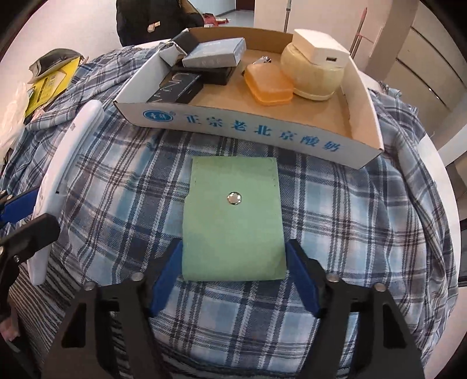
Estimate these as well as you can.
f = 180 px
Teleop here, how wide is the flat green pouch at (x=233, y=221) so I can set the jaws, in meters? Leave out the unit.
0.071
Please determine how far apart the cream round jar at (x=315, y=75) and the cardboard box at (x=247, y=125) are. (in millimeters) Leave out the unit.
97
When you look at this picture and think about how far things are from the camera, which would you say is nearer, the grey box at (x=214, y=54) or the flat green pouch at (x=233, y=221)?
flat green pouch
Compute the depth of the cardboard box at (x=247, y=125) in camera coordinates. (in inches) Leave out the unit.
5.0
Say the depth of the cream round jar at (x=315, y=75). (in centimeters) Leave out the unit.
13.5
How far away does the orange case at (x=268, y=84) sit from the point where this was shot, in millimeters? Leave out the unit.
153
